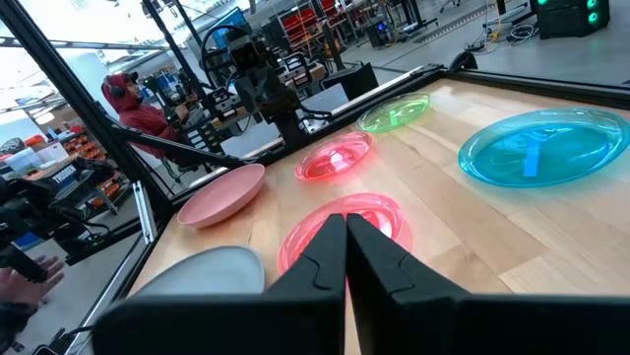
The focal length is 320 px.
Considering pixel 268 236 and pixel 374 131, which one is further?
pixel 374 131

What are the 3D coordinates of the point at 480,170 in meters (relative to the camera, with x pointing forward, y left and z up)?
(0.369, -0.192, 0.010)

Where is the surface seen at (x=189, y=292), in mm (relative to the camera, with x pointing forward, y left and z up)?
(435, 172, -155)

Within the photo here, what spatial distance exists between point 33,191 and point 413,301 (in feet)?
2.80

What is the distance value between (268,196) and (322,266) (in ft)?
1.76

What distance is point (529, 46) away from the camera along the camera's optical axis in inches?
131.52

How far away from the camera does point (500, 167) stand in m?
0.36

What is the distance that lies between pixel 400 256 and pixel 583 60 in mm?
3454

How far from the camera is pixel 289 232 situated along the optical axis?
17.11 inches

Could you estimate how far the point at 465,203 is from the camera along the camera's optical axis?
0.34 meters

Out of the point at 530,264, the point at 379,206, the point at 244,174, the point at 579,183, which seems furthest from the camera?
the point at 244,174

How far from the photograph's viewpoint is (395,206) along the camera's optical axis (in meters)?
0.39

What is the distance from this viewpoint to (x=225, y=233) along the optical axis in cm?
54.2

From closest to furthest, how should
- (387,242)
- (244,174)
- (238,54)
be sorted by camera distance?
(387,242) → (238,54) → (244,174)

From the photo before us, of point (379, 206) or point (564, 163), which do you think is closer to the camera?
point (564, 163)

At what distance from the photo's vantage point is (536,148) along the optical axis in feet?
1.18

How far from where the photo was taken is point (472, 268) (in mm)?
271

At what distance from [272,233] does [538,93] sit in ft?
1.46

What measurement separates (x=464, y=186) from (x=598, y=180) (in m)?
0.12

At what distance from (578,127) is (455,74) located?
14.45 inches

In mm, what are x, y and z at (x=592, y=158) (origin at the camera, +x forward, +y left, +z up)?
(305, -267, 19)

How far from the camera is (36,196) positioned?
66.1cm

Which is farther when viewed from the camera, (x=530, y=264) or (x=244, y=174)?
(x=244, y=174)
